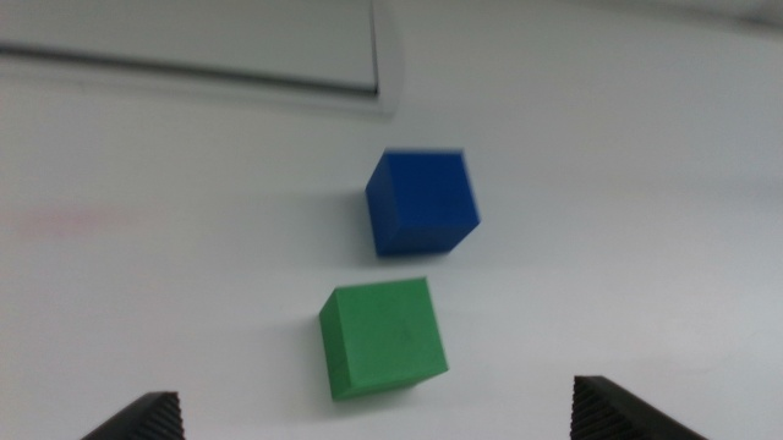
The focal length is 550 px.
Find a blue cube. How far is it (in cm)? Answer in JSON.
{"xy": [420, 194], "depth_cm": 29.6}
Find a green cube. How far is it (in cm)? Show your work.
Location: (379, 325)
Endpoints: (372, 284), (390, 387)
Apparent size = √((390 − 372)² + (387 − 284)²) = 105 px
True size ≈ 5.0 cm
Distance = focal length × true size / apparent size = 550 × 5.0 / 105 = 26.2 cm
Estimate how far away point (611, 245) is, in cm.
37.1
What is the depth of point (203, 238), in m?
0.308
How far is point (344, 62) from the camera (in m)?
0.370
